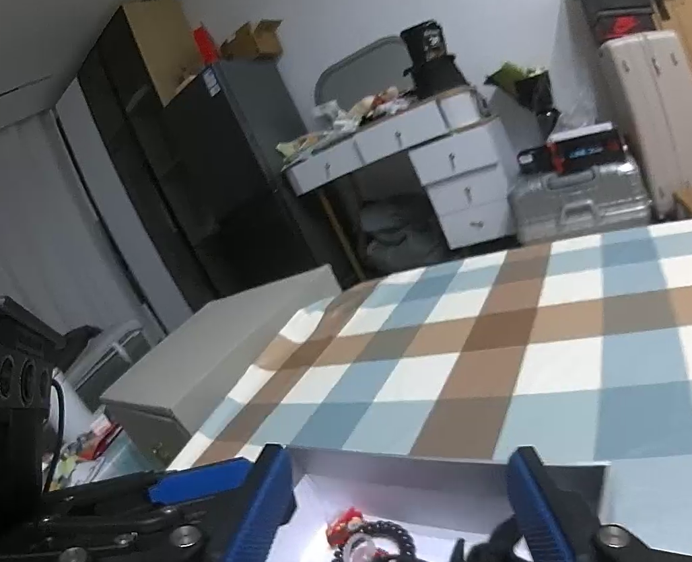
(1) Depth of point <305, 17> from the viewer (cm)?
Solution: 199.0 centimeters
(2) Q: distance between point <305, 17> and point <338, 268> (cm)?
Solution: 145.4 centimeters
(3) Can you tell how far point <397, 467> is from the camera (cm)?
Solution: 18.3 centimeters
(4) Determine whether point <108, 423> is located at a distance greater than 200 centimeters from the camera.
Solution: Nope
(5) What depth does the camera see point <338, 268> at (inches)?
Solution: 86.1 inches
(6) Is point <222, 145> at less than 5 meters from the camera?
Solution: Yep
